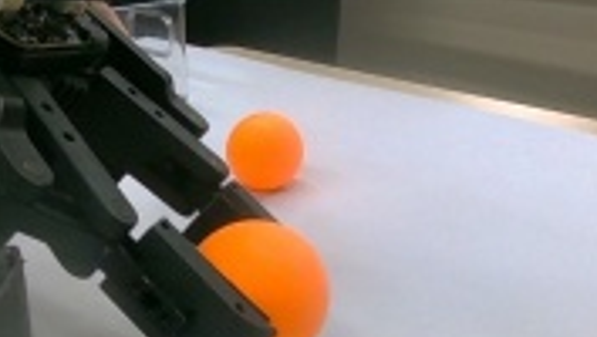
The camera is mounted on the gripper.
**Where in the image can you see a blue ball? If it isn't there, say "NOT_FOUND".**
NOT_FOUND

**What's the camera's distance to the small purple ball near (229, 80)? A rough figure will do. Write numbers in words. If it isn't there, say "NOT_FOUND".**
NOT_FOUND

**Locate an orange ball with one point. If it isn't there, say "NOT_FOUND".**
(268, 284)

